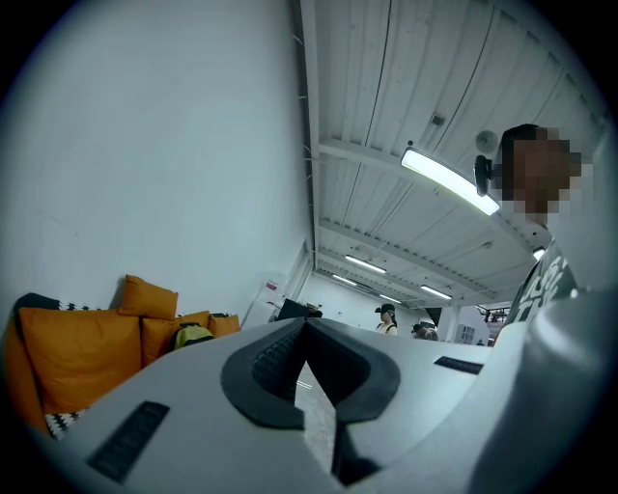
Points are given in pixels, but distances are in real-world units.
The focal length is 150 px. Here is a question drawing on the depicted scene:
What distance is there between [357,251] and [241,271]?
2.995 metres

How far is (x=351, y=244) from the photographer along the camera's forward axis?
3.378 m

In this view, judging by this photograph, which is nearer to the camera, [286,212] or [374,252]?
[286,212]

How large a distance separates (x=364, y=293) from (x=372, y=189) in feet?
11.407

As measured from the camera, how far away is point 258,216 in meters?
1.256

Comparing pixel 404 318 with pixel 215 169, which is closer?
pixel 215 169

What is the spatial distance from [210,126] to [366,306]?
4.945 metres

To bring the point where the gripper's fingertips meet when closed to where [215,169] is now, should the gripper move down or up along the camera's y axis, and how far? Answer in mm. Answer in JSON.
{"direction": "up", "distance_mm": 480}

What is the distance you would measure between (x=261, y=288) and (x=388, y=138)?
2.251 m

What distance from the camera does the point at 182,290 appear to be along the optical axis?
704 mm

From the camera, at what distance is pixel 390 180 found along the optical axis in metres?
1.552

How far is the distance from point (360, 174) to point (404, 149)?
616mm

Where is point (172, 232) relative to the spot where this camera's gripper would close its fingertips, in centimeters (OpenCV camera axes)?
(-65.3, -12.3, 45.1)

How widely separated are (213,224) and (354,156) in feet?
4.746

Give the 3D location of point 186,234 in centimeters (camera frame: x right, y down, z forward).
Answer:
(-63.4, -6.2, 65.4)

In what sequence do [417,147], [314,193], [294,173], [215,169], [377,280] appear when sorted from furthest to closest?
[377,280] > [314,193] > [294,173] > [417,147] > [215,169]

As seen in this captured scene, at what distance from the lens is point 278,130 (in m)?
1.019

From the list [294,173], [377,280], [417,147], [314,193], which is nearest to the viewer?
[417,147]

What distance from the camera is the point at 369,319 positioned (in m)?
3.983

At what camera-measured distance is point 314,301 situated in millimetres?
4307

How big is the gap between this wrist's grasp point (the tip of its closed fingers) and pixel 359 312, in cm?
472.9

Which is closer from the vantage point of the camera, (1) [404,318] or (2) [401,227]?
(2) [401,227]

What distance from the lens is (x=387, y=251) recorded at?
268.4cm

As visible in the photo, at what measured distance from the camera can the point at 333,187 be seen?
2150 mm

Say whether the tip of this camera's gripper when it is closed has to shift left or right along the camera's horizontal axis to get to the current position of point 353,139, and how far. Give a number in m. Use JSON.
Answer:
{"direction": "right", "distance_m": 0.514}

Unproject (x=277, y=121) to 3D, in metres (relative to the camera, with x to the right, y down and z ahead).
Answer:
(-0.227, -1.014, 0.955)

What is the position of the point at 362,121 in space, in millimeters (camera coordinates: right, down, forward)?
(557, -1233, 1119)
